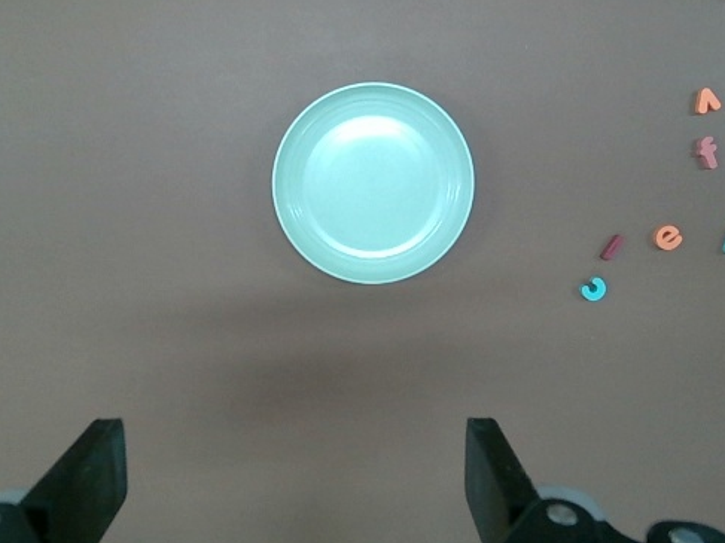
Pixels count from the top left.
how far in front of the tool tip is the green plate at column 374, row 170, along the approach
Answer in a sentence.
That'd be 42.6 centimetres.
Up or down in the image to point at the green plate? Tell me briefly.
Needs to go up.
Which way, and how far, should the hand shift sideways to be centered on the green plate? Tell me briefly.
5.1 centimetres right to line up with the green plate.
